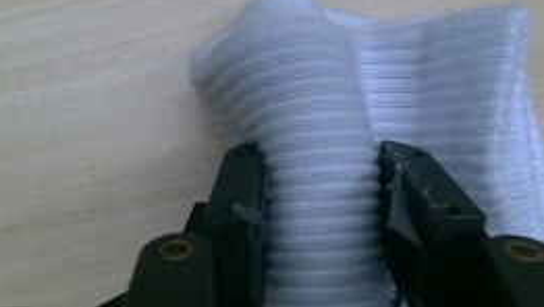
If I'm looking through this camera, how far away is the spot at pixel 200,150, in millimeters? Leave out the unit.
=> 126
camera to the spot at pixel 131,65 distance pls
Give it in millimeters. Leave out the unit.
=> 130
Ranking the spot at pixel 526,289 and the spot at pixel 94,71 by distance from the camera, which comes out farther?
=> spot at pixel 94,71
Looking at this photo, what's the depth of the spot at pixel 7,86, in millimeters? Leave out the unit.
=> 126
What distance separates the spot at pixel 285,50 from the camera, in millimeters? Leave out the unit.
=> 95
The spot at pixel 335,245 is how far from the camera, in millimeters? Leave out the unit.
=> 90
